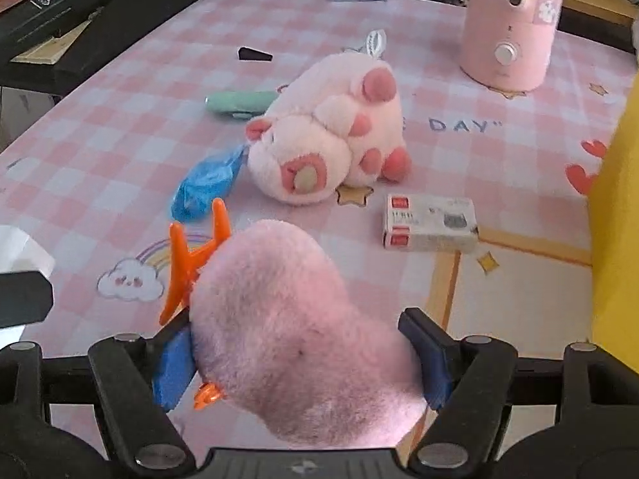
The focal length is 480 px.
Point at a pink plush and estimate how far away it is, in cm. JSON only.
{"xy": [280, 337], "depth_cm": 10.7}
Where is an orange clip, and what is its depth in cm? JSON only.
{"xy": [187, 262], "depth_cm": 13.7}
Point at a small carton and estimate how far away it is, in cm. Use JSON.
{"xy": [419, 221], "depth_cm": 27.4}
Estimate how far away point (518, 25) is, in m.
0.352
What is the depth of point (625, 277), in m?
0.201
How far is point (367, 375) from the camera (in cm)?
10.4
